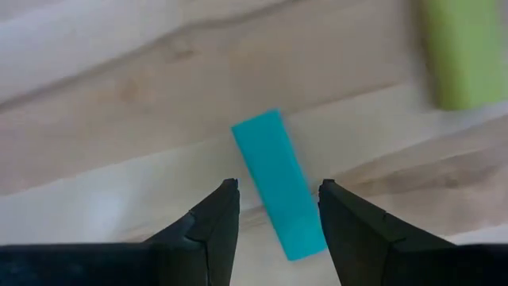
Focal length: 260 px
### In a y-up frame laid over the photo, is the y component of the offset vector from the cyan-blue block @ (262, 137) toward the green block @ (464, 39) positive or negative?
positive

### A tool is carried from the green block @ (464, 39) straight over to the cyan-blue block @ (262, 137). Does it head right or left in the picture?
left

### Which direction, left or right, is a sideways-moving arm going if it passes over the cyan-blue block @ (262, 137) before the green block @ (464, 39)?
right

